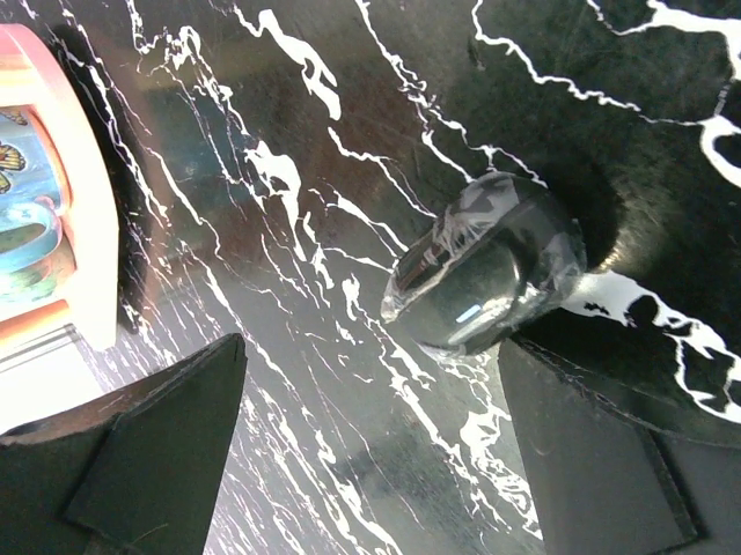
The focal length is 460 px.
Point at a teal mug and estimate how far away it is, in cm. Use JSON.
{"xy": [35, 190], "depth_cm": 31.9}
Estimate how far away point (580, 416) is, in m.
0.09
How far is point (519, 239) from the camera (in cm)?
10.9
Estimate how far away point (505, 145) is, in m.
0.12
